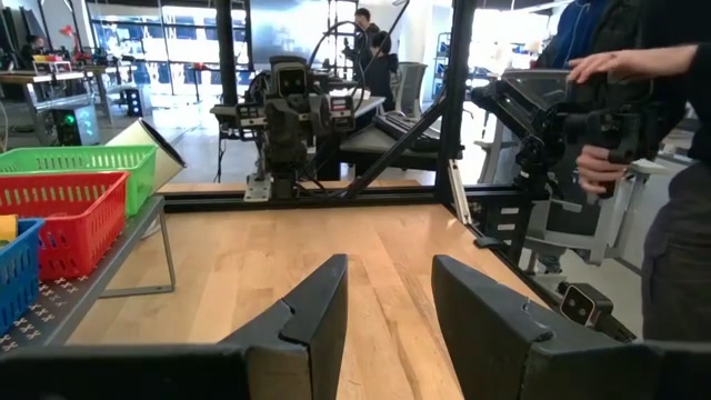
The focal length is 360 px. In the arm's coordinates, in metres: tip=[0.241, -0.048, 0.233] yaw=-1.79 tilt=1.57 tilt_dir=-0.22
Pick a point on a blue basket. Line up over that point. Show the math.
Blue basket: at (20, 251)
Going straight down, the gripper lands: below the image
Error right in the image ≈ -0.227 m
Error up in the image ≈ 0.107 m
Image right, in the arm's axes = (cos(yaw), sin(yaw)) = (cos(-1.79), sin(-1.79)) = (-0.217, -0.976)
Image up, in the arm's axes = (-sin(yaw), cos(yaw)) = (0.976, -0.217)
Move = error right × image right + error up × image up = -0.227 × (-0.217, -0.976) + 0.107 × (0.976, -0.217) = (0.154, 0.198) m
New position = tip + move = (0.241, -0.048) + (0.154, 0.198) = (0.395, 0.150) m
Length of the move = √(0.154² + 0.198²) = 0.251 m
Lined up before the move (within 0.02 m)? 0.251 ≥ 0.02, so no
